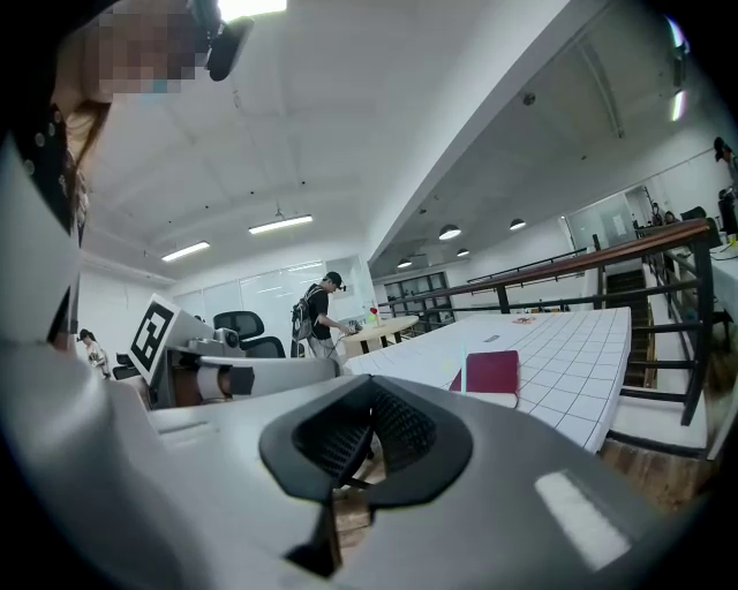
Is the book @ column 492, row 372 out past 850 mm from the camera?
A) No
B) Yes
A
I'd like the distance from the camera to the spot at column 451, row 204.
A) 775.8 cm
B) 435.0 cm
B
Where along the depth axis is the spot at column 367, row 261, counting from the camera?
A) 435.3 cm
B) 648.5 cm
A
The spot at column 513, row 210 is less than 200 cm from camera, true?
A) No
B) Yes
A
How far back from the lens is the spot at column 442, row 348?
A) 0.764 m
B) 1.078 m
A
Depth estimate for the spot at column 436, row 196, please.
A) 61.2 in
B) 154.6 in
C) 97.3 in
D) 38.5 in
B
